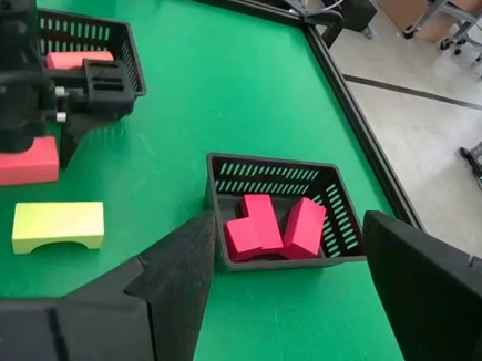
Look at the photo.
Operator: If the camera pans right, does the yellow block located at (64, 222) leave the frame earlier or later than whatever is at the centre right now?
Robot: earlier
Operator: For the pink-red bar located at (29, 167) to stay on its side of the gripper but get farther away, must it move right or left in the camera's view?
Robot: left
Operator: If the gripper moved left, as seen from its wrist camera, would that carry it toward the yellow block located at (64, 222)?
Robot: yes
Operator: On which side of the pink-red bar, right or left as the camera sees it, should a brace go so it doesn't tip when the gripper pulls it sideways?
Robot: right
